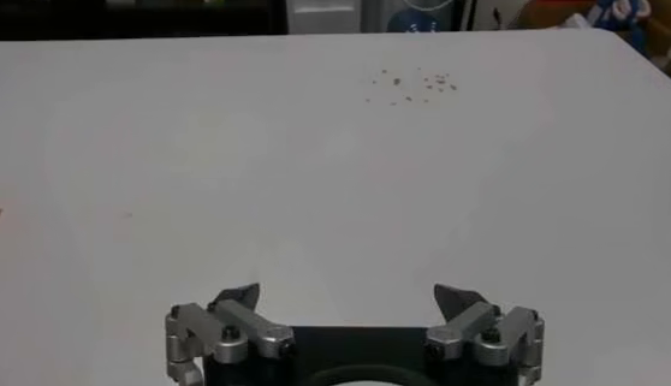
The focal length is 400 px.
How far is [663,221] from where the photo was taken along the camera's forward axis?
0.338 meters

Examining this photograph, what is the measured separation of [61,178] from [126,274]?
15.8 centimetres

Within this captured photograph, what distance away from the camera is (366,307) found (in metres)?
0.285

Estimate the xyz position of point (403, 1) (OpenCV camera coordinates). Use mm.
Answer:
(288, -811, 1698)

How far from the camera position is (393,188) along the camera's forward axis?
371 mm

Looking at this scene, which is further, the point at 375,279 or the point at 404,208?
the point at 404,208

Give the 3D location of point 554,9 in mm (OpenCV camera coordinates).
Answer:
(1017, -852, 1859)

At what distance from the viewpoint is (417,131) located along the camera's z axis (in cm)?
43.1

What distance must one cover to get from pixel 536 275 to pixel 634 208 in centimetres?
12.8

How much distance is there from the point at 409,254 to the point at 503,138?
0.618ft

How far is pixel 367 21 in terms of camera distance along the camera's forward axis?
5.743 ft

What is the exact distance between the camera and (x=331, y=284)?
299mm

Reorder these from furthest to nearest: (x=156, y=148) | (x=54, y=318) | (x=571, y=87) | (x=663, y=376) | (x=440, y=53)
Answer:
(x=440, y=53) > (x=571, y=87) > (x=156, y=148) > (x=54, y=318) > (x=663, y=376)

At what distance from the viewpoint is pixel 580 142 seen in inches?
16.31

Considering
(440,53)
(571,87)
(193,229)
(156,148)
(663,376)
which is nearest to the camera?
(663,376)

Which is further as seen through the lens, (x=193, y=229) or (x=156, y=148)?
(x=156, y=148)

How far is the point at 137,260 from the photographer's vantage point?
0.316 metres

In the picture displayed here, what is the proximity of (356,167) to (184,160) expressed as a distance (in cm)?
17.7

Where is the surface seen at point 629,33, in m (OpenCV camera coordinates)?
(1.208, -0.656, 1.651)

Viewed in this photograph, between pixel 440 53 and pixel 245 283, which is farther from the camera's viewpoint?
pixel 440 53

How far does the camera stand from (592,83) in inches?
19.48

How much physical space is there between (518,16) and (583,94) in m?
1.748

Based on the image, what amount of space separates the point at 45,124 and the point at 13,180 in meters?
0.099
